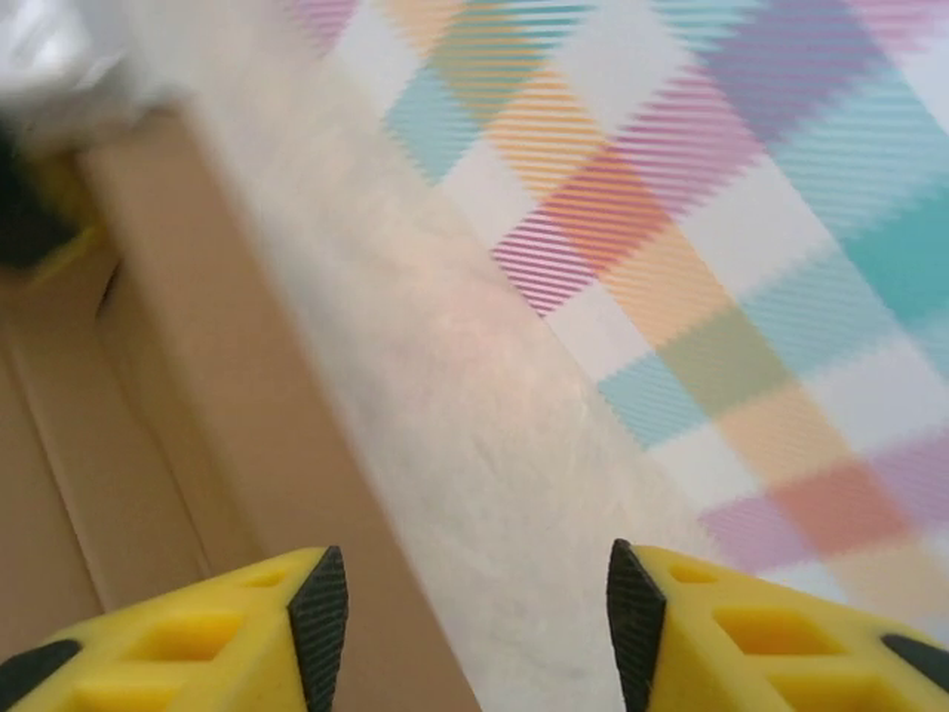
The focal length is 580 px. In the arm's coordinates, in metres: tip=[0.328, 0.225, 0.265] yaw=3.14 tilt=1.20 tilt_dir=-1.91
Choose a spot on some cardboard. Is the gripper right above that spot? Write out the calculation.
Cardboard: at (175, 453)
Spot straight below the gripper: (104, 701)
Offset right in the picture ≈ -0.007 m, ignoring height (the point only appears right of the landing spot because of the viewpoint)
Offset up in the picture ≈ 0.110 m
Picture right, in the arm's axes = (cos(yaw), sin(yaw)) = (cos(3.14), sin(3.14)) = (-1.000, 0.002)
Picture up, in the arm's axes = (-sin(yaw), cos(yaw)) = (-0.002, -1.000)
Move = offset right · picture right + offset up · picture up = -0.007 · (-1.000, 0.002) + 0.110 · (-0.002, -1.000) = (0.007, -0.110) m
Goal = tip + move = (0.328, 0.225) + (0.007, -0.110) = (0.335, 0.115) m
Length of the move = √(0.007² + (-0.110)²) = 0.110 m
Lined up (within 0.02 m)? 0.110 ≥ 0.02, so no
